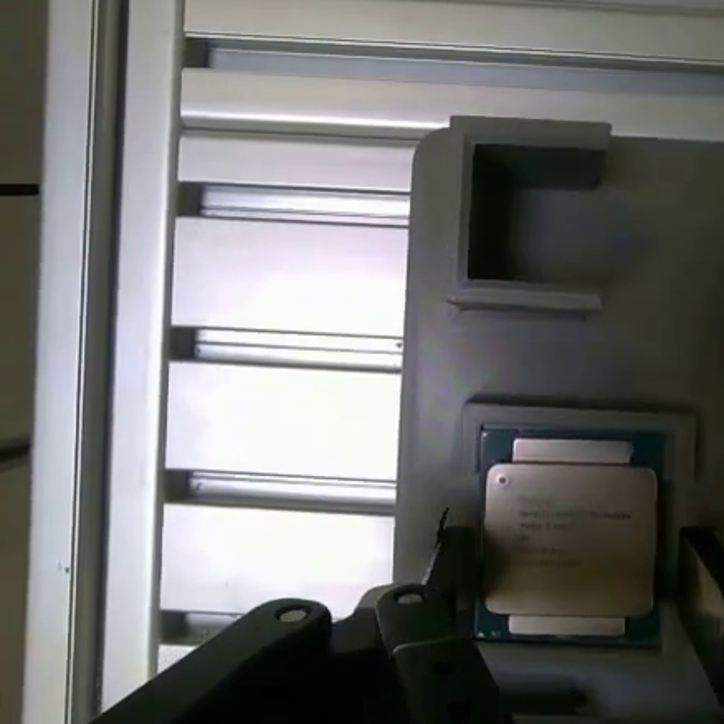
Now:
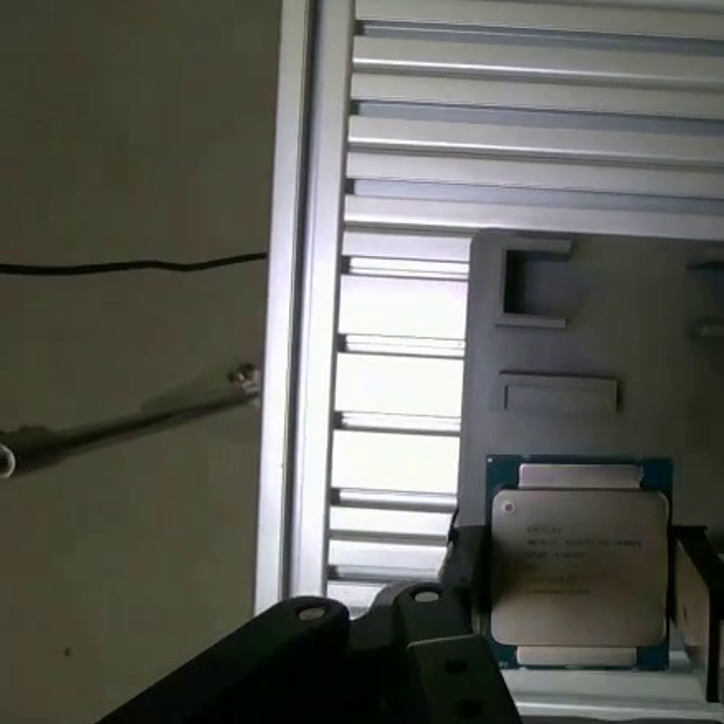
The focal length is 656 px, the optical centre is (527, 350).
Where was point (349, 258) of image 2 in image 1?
[196, 188]
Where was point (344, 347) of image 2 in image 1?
[191, 351]
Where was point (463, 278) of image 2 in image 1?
[402, 223]
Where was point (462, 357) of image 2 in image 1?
[398, 369]
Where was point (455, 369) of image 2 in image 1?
[387, 388]
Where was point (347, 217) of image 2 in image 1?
[189, 112]
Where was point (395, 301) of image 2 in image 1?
[280, 266]
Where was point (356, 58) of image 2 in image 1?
out of view
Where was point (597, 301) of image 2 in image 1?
[652, 264]
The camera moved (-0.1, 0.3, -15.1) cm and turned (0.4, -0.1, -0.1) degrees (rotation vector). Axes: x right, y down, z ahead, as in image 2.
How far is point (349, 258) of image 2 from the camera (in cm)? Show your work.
Match in image 1: (196, 188)
Lens distortion: small
Without the rotation = (196, 188) rotated by (-0.4, 0.1, 0.1) degrees = (198, 192)
Disparity in x = 198 − 349 = -151 px
Pixels from centre = 198 − 527 = -329 px
Depth = (focal length × move right − pixels from centre × move ahead) / disparity = (656 × (-0.1) − (-329) × (-15.1)) / (-151) = (-65.6 − 4967.9) / (-151) = -5033.5 / (-151) = 33.3 cm
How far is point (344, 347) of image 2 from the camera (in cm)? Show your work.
Match in image 1: (191, 351)
Lens distortion: small
Without the rotation = (191, 351) rotated by (-0.4, 0.1, 0.1) degrees = (192, 355)
Disparity in x = 192 − 344 = -152 px
Pixels from centre = 192 − 527 = -335 px
Depth = (focal length × move right − pixels from centre × move ahead) / disparity = (656 × (-0.1) − (-335) × (-15.1)) / (-152) = (-65.6 − 5058.5) / (-152) = -5124.1 / (-152) = 33.7 cm
